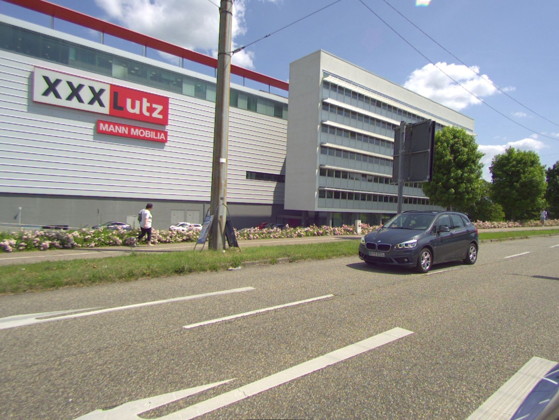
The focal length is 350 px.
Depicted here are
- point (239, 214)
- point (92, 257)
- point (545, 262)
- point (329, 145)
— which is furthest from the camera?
point (239, 214)

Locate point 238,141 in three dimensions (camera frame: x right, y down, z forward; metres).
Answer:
(-7.80, -12.44, 65.00)

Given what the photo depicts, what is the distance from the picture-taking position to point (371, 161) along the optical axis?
2506 inches

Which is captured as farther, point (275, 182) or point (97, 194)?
point (275, 182)

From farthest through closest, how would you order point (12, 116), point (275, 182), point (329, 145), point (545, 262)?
1. point (275, 182)
2. point (329, 145)
3. point (12, 116)
4. point (545, 262)

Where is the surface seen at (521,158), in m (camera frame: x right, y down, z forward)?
(23.99, -4.91, 34.65)

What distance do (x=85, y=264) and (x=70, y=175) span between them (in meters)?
47.5

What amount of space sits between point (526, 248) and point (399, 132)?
7454 millimetres

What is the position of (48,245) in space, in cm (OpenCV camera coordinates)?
(-716, 105, 1066)

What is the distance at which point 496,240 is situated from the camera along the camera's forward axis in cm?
1834

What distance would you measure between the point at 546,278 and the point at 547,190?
1354 inches

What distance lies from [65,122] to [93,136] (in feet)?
12.4

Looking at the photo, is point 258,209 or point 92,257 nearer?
point 92,257

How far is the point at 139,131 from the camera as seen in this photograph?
5313 centimetres

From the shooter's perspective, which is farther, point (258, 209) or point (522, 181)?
point (258, 209)

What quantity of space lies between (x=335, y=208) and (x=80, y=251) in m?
50.1

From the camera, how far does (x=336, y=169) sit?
57367mm

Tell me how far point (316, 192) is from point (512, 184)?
26393 millimetres

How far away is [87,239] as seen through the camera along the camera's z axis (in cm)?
1162

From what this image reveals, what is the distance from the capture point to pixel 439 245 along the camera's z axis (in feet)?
29.9

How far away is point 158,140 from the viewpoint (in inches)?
2181

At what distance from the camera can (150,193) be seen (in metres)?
54.9

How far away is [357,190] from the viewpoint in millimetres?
59270
